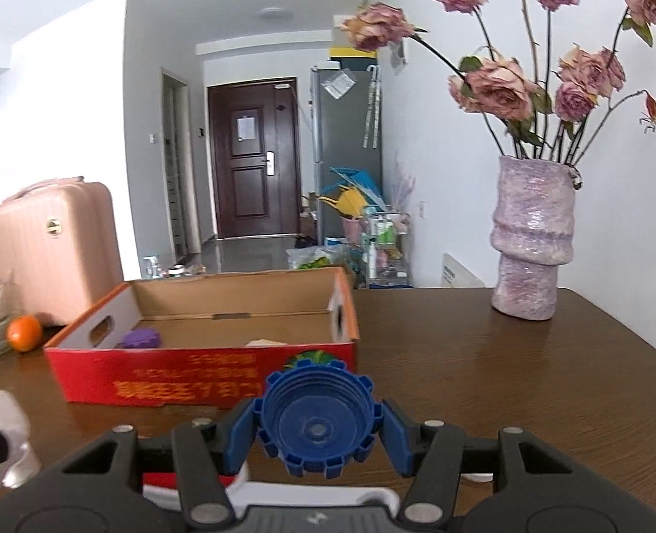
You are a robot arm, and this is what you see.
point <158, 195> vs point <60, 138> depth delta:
0.8 m.
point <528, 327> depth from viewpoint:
0.5 m.
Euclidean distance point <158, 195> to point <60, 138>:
1.1 m.
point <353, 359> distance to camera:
0.3 m.
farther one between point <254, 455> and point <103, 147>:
Point <103, 147>.
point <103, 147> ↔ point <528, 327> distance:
2.9 m.
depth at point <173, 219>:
3.5 m.
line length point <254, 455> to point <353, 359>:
0.1 m.
